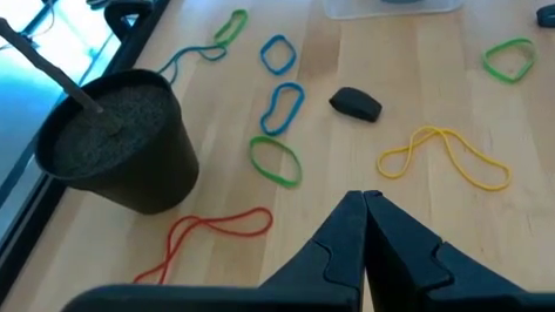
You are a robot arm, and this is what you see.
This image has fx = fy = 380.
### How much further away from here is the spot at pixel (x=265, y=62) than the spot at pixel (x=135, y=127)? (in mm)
About 132 millimetres

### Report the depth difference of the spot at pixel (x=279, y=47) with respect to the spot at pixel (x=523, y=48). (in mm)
About 104 millimetres

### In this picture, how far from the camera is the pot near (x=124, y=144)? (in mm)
About 331 millimetres

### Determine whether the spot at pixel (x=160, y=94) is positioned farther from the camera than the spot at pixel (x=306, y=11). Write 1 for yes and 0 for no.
0

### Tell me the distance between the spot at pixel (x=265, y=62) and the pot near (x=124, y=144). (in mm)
About 210 millimetres

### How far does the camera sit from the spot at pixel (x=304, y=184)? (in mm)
About 357 millimetres

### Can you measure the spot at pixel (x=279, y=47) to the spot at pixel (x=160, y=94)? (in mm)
About 190 millimetres

